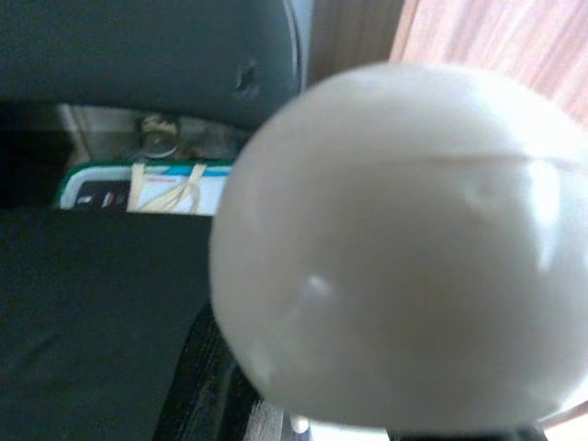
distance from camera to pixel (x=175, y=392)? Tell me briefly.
Pixel (x=175, y=392) sits 6.3 cm from the camera.

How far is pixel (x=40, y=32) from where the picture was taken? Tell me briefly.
Pixel (x=40, y=32) lies at roughly 33.4 cm from the camera.

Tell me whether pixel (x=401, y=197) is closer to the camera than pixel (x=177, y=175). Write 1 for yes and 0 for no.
1

